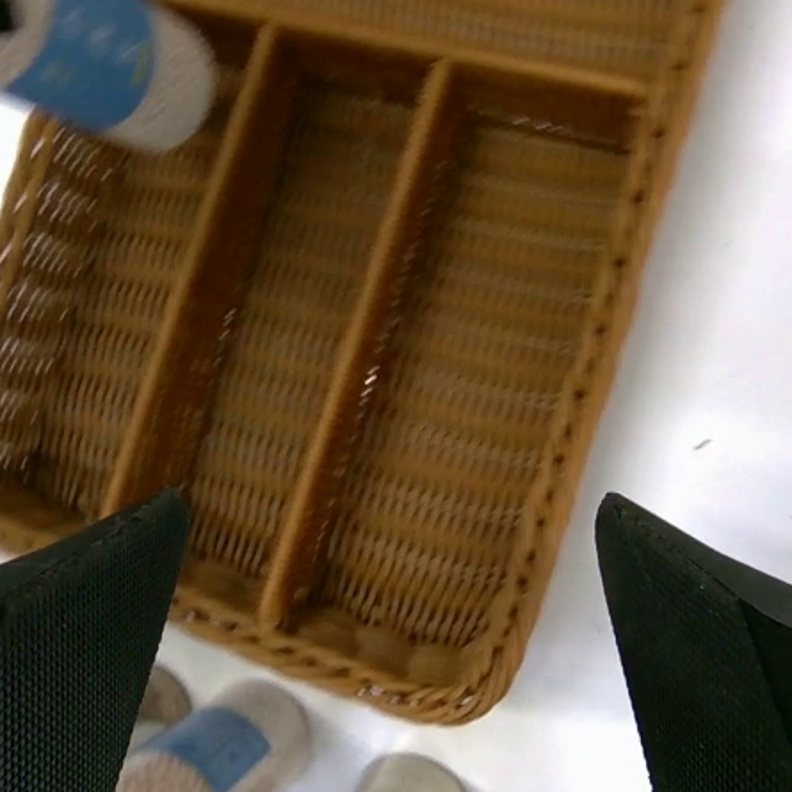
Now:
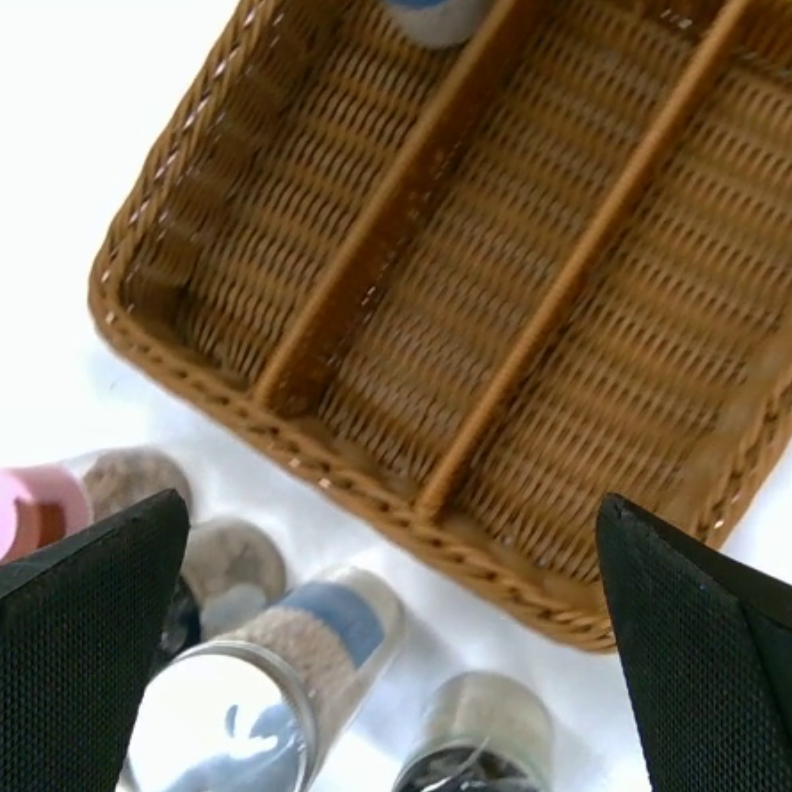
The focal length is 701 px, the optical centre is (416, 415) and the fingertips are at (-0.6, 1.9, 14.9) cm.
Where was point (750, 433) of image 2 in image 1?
[544, 477]
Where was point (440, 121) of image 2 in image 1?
[210, 238]
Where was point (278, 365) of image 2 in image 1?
[112, 501]
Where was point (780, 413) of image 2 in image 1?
[565, 454]
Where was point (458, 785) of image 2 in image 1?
out of view
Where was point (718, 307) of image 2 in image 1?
[518, 350]
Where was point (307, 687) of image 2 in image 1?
out of view
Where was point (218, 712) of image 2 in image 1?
out of view
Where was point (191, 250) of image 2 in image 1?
[33, 414]
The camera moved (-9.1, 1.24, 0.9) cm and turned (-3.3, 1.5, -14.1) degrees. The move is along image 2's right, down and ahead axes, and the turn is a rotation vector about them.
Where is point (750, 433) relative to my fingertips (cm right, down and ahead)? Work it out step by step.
Same point in image 1: (544, 477)
Lens distortion: small
With the camera's turn undone = (544, 477) rotated by (3.3, -1.5, 14.1) degrees = (511, 463)
Disparity in x = 511 - 750 = -239 px
Pixels from centre = 511 - 416 = 95 px
Depth = (focal length · move right - pixels from centre · move ahead) / disparity = (701 · (-9.1) - 95 · 0.9) / (-239) = (-6379.1 - 85.5) / (-239) = -6464.6 / (-239) = 27.0 cm
Right of the camera = (x - centre x) · depth / focal length = (750 - 416) · 27.0 / 701 = 12.9 cm
Down from the camera = (y - centre y) · depth / focal length = (433 - 415) · 27.0 / 701 = 0.7 cm
Offset = (right, down, depth) - fingertips = (12.9, 0.7, 27.0) - (-0.6, 1.9, 14.9) = (13.5, -1.2, 12.1) cm
If I closed now, would that point be between the fingertips? no
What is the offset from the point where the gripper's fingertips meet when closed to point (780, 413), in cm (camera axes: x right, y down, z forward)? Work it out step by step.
Same point in image 1: (565, 454)
Lens distortion: small
With the camera's turn undone = (565, 454) rotated by (3.3, -1.5, 14.1) degrees = (537, 446)
Disparity in x = 537 - 780 = -243 px
Pixels from centre = 537 - 416 = 121 px
Depth = (focal length · move right - pixels from centre · move ahead) / disparity = (701 · (-9.1) - 121 · 0.9) / (-243) = (-6379.1 - 108.9) / (-243) = -6488 / (-243) = 26.7 cm
Right of the camera ≈ 14.0 cm
Down from the camera ≈ 0.0 cm
Offset = (right, down, depth) - fingertips = (14.0, 0.0, 26.7) - (-0.6, 1.9, 14.9) = (14.6, -1.9, 11.8) cm
If I closed now, would that point be between the fingertips? no
